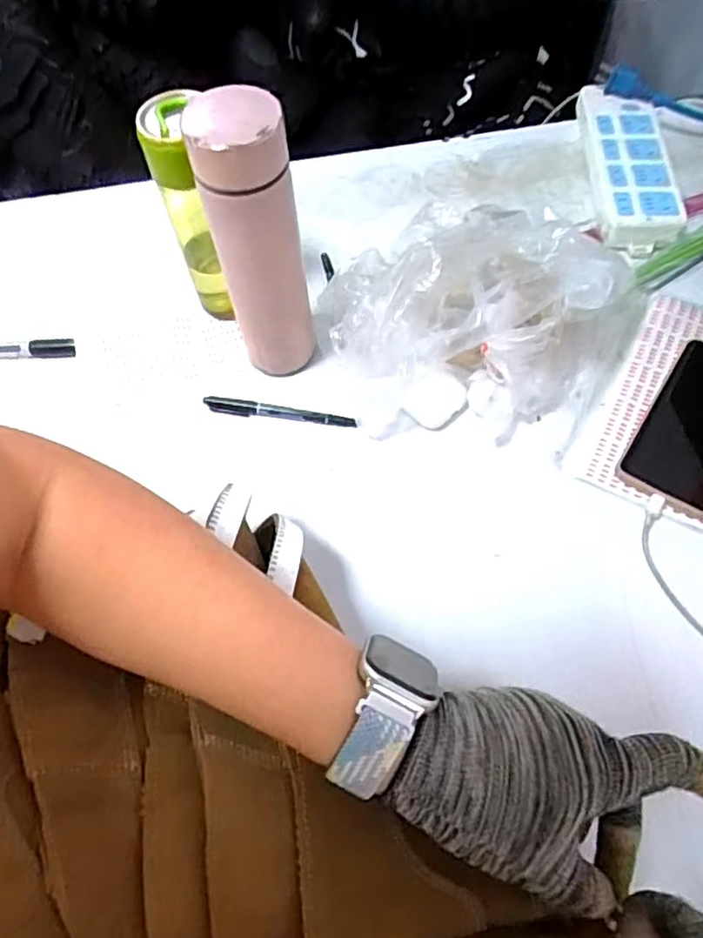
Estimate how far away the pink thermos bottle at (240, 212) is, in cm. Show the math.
Edge pixels: (222, 86), (295, 373)
Real size across the view ≈ 22.1 cm
Apparent size = √((295 − 222)² + (373 − 86)²) = 296 px
Focal length ≈ 610 px
Distance = focal length × real size ÷ apparent size = 610 × 22.1 ÷ 296 = 45.5 cm
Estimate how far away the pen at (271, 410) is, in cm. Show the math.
Edge pixels: (204, 403), (357, 423)
Real size across the view ≈ 13.8 cm
Apparent size = √((357 − 204)² + (423 − 403)²) = 154 px
Distance = focal length × real size ÷ apparent size = 610 × 13.8 ÷ 154 = 54.7 cm
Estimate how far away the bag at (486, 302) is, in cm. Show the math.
Edge pixels: (314, 314), (643, 314)
Real size across the view ≈ 28.0 cm
Apparent size = 643 − 314 = 329 px
Distance = focal length × real size ÷ apparent size = 610 × 28.0 ÷ 329 = 51.9 cm
